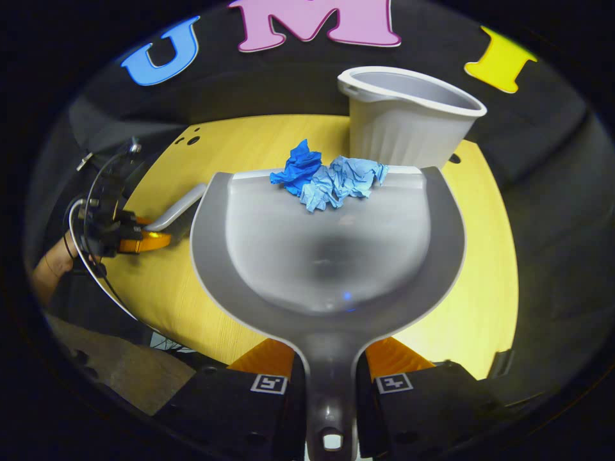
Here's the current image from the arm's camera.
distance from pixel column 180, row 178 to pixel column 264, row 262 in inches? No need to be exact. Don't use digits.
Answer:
Sixteen inches.
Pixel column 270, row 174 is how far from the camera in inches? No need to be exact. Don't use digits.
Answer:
Seven inches.
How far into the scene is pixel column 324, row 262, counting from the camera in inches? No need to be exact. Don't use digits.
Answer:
Six inches.
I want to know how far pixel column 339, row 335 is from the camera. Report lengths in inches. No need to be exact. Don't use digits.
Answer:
Four inches.
